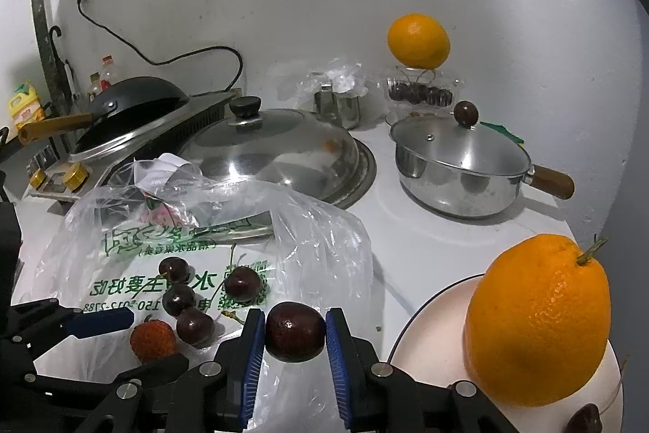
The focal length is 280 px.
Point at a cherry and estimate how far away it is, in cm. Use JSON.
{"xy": [295, 332], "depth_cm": 11.0}
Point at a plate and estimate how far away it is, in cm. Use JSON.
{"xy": [435, 323], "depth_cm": 15.3}
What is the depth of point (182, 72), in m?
0.602
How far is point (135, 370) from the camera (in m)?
0.130
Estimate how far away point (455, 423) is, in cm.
5.3
